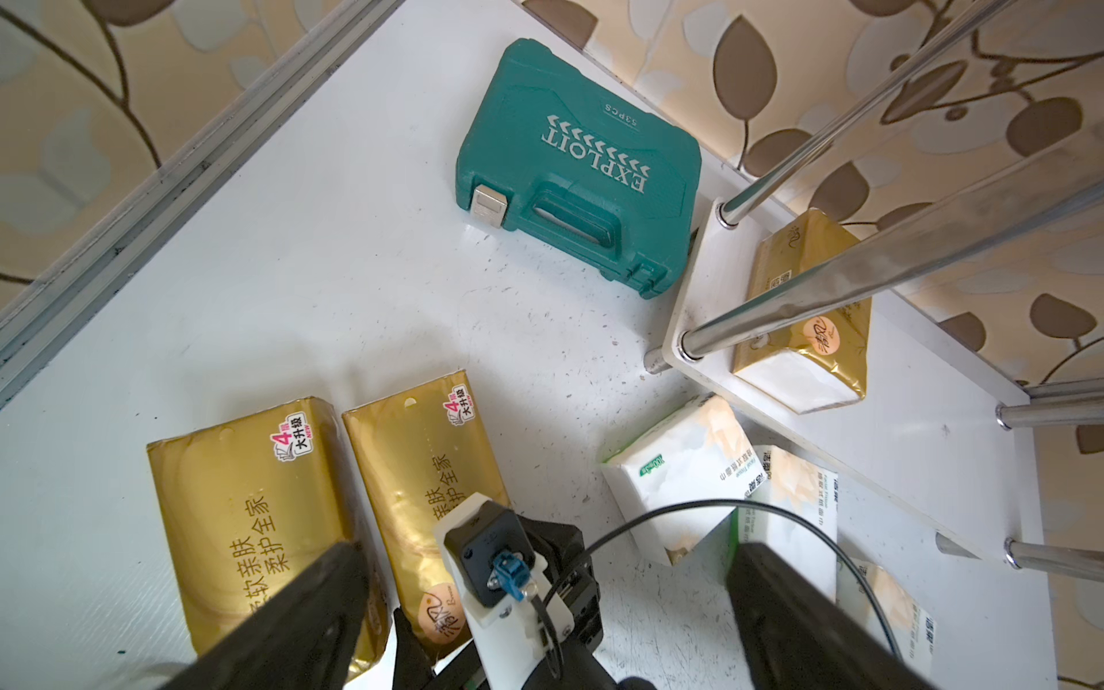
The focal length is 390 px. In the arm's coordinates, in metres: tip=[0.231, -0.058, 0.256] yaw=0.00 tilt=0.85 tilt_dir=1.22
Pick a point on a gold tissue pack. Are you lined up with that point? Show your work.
Gold tissue pack: pixel (255, 513)
Going straight down, the gripper lands at: (452, 511)
Gap right in the picture ≈ -0.108 m
Gap up in the picture ≈ 0.002 m
Picture right, in the arm's axes = (cos(yaw), sin(yaw)) = (cos(0.00), sin(0.00)) = (1.000, 0.000)
Picture up, in the arm's axes = (-sin(yaw), cos(yaw)) = (0.000, 1.000)
Move = gap right · picture right + gap up · picture up = -0.108 · (1.000, 0.000) + 0.002 · (0.000, 1.000) = (-0.108, 0.002) m
Target = tip + move = (0.231, -0.058) + (-0.108, 0.002) = (0.123, -0.056) m
Length of the move = √((-0.108)² + 0.002²) = 0.108 m
Lined up (within 0.02 m)? 0.108 ≥ 0.02, so no
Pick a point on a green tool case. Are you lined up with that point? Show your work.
Green tool case: pixel (592, 171)
Going straight down, the gripper lands at: (452, 511)
Gap right in the picture ≈ 0.117 m
Gap up in the picture ≈ 0.293 m
Picture right, in the arm's axes = (cos(yaw), sin(yaw)) = (cos(0.00), sin(0.00)) = (1.000, 0.000)
Picture up, in the arm's axes = (-sin(yaw), cos(yaw)) = (0.000, 1.000)
Move = gap right · picture right + gap up · picture up = 0.117 · (1.000, 0.000) + 0.293 · (0.000, 1.000) = (0.117, 0.293) m
Target = tip + move = (0.231, -0.058) + (0.117, 0.293) = (0.348, 0.235) m
Length of the move = √(0.117² + 0.293²) = 0.315 m
Lined up (within 0.02 m)? 0.315 ≥ 0.02, so no
